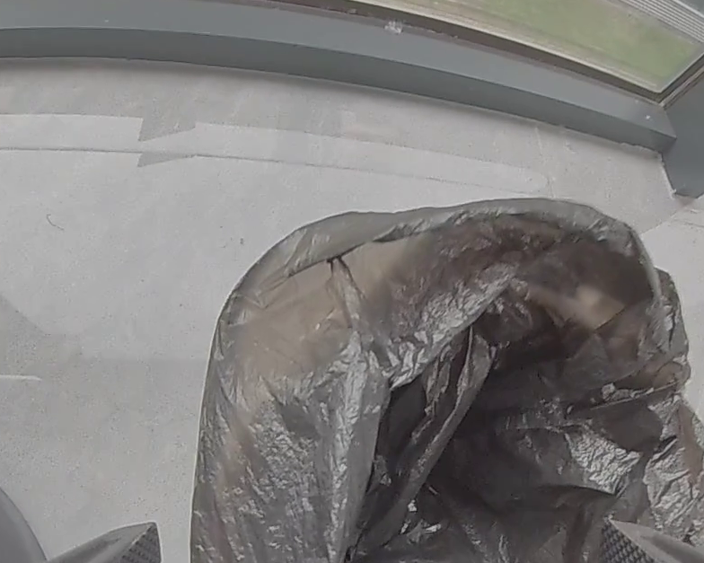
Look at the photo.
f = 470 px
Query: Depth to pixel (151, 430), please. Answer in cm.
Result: 34.3 cm
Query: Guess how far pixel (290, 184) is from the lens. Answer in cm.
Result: 45.3 cm
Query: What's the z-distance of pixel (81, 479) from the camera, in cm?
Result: 31.5 cm
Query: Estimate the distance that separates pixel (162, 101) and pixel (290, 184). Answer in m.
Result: 0.162 m
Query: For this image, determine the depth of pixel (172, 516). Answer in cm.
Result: 32.5 cm
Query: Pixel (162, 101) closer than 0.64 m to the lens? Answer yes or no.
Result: Yes
